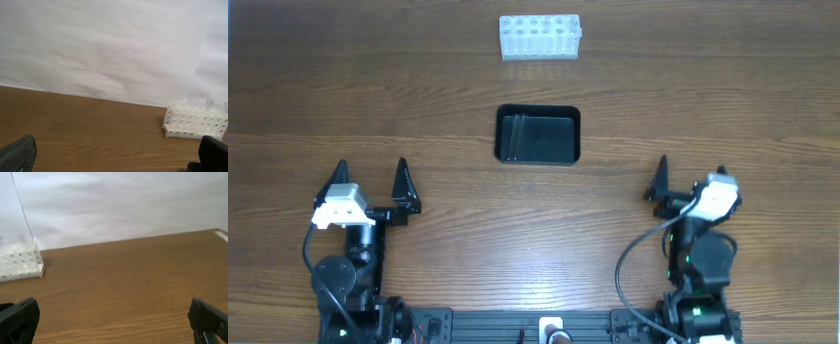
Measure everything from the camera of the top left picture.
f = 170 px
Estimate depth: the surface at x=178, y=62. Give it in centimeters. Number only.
60.5
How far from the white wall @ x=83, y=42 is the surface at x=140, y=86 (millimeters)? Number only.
265
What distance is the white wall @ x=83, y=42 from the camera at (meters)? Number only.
0.585
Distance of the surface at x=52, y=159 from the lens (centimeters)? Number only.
37.9
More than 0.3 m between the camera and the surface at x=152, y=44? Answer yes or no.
Yes.
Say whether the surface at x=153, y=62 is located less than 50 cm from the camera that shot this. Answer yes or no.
No.
